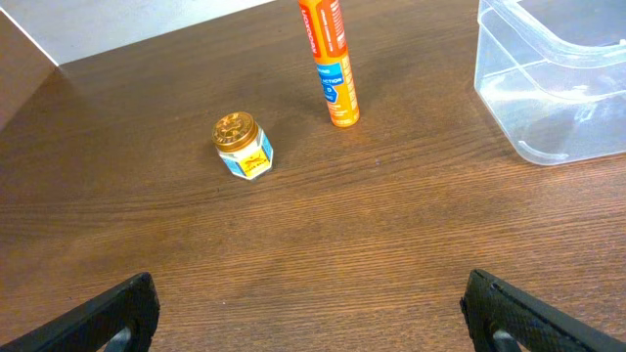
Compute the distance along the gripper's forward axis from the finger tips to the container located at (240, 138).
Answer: Around 17.8 centimetres
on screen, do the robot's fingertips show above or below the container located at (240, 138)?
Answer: Below
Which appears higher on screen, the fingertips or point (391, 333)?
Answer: The fingertips
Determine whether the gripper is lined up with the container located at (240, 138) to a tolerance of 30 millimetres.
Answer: No
